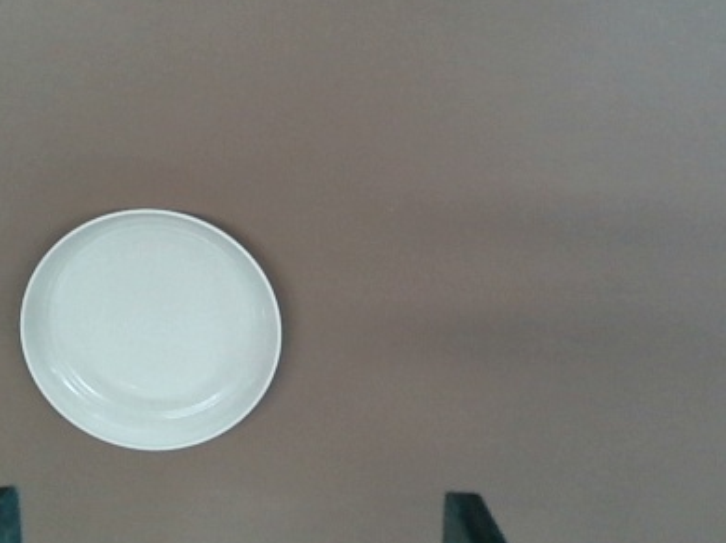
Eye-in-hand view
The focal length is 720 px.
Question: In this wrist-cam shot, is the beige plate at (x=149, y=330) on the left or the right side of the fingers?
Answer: Left

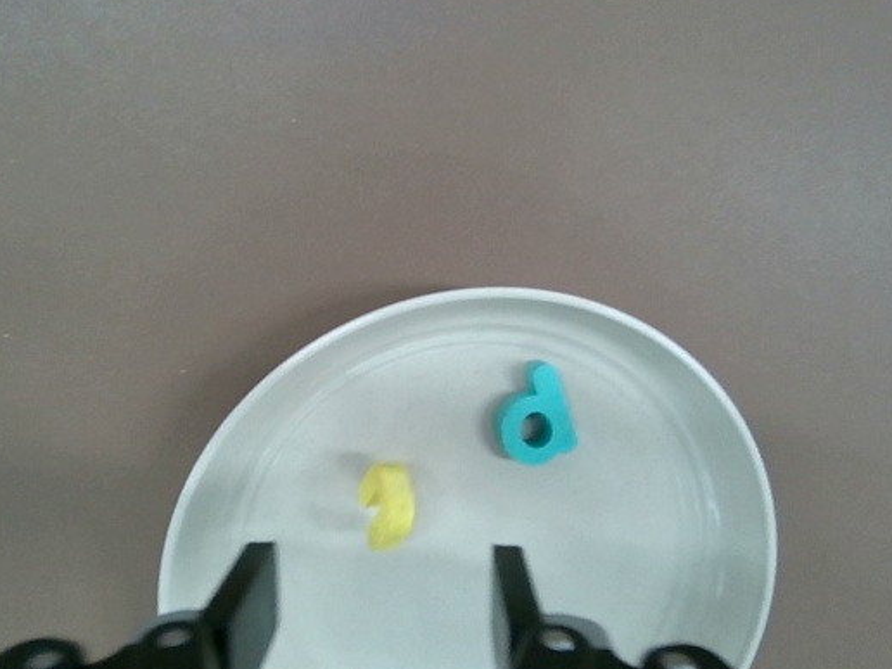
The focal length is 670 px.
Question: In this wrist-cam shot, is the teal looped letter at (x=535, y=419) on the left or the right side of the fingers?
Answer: Right

